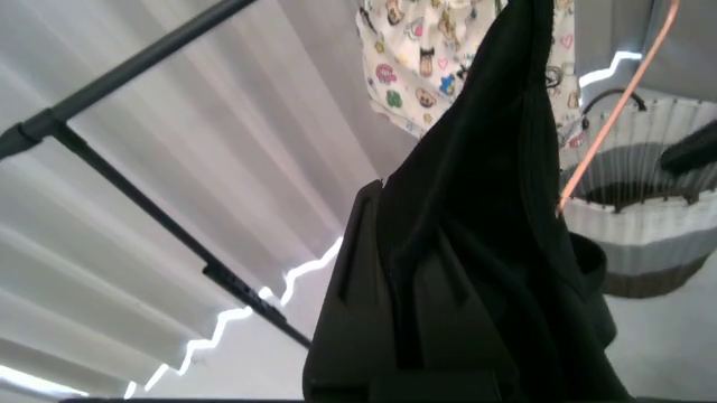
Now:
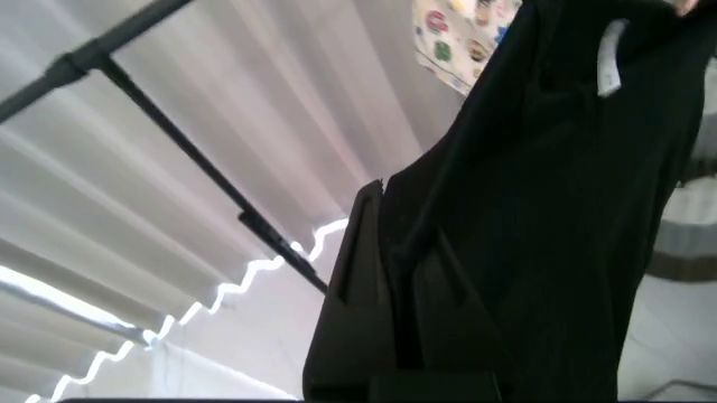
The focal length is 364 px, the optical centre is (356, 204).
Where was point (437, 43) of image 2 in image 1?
[388, 92]
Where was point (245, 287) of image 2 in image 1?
[216, 340]
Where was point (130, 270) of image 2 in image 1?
[88, 334]
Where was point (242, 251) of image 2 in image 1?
[210, 303]
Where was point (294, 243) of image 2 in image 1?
[263, 289]
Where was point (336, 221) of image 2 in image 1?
[306, 262]
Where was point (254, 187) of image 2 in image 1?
[220, 236]
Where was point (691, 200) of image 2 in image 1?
[628, 223]
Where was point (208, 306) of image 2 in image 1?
[177, 366]
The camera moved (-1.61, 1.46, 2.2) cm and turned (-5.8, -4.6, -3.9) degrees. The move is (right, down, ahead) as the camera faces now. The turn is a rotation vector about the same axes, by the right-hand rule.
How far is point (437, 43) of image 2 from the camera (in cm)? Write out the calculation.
In image 1: (388, 92)
Lens distortion: small
Without the rotation = (388, 92) rotated by (5.8, 4.6, 3.9) degrees = (429, 52)
Shift in y = 52 - 43 = 9 px, too small to triangulate
Depth ~ 81.6 cm
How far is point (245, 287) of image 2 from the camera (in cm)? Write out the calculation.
In image 1: (216, 340)
Lens distortion: small
Without the rotation = (216, 340) rotated by (5.8, 4.6, 3.9) degrees = (245, 288)
Shift in y = 288 - 287 = 1 px, too small to triangulate
Depth ~ 163.7 cm
